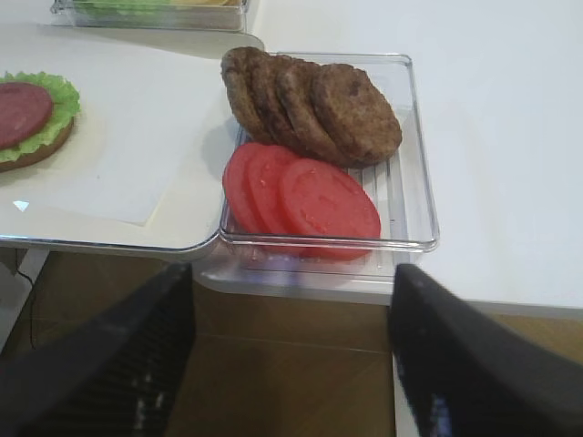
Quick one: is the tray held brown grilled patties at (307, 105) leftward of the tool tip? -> no
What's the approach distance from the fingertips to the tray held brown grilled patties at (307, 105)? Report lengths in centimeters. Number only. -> 22.3
